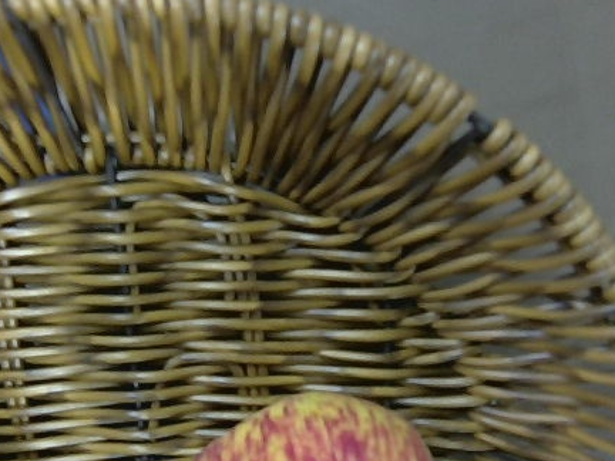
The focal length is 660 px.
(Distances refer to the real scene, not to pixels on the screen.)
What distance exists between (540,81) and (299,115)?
2.43 inches

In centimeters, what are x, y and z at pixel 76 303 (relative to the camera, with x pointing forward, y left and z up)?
(15.6, 5.6, -1.8)

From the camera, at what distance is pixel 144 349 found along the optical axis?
16.3 cm

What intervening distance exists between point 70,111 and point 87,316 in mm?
49

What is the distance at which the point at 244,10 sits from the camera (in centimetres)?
12.7

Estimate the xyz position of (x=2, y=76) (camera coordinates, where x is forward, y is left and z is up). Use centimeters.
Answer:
(13.3, 6.3, 3.2)

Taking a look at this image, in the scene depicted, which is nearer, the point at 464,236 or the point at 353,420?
the point at 353,420

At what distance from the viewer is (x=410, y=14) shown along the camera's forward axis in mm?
160

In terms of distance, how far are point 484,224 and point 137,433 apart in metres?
0.099

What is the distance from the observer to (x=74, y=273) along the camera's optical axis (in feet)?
0.509

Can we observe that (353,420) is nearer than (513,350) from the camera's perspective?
Yes

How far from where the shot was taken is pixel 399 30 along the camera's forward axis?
0.525 ft

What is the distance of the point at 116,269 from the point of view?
15.6cm

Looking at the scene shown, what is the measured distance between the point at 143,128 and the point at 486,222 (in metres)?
0.079

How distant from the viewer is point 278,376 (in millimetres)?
164

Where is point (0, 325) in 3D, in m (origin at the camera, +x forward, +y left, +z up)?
(0.156, 0.075, -0.023)

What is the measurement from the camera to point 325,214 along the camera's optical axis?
159 mm

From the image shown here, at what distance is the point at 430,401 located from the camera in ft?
0.546

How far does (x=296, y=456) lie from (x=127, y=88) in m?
0.083

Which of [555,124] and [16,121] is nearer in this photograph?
[16,121]

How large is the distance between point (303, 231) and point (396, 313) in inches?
1.20
